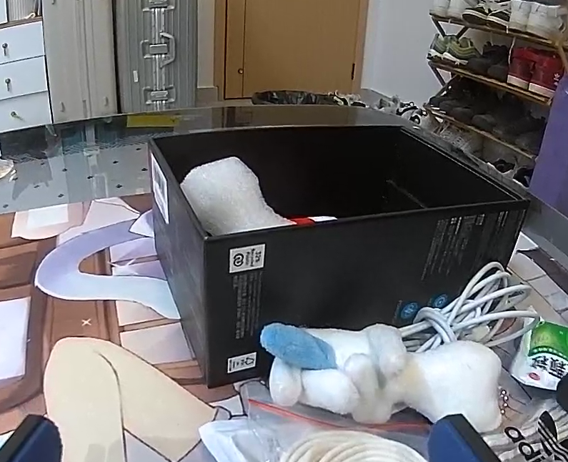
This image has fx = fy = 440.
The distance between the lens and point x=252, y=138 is 25.4 centimeters.
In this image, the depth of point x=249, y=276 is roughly 15.3 centimeters.
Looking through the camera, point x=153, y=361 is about 18.6 centimeters away.
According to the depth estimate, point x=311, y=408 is 14.9 centimeters from the camera.
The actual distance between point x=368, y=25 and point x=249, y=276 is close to 277.0 centimeters.
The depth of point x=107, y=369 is 17.8 centimeters.
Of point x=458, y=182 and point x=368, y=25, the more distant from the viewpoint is point x=368, y=25.
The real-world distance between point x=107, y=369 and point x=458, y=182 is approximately 21.8 centimeters.
